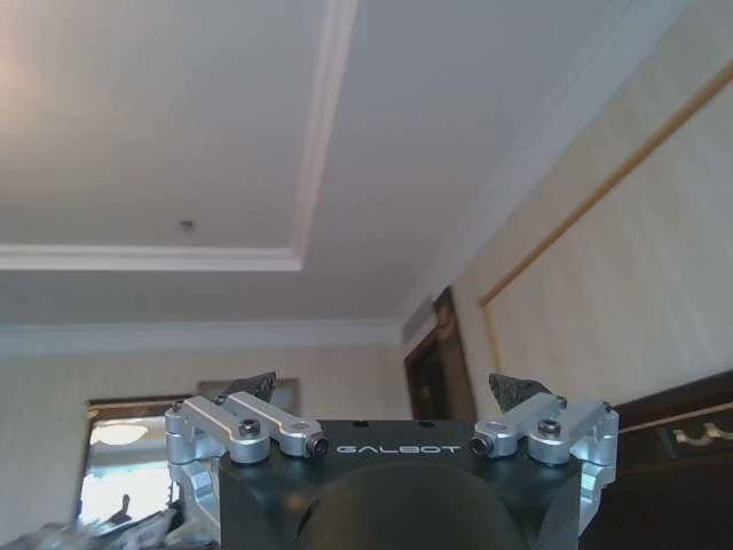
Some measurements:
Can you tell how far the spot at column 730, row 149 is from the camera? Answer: approx. 125.4 centimeters
